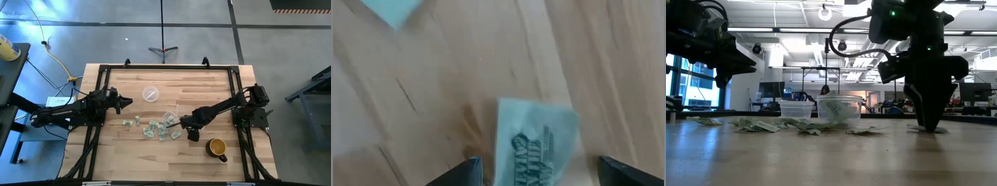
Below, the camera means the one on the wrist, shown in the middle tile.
the pale green packet at (x=532, y=159) depth: 10 cm.
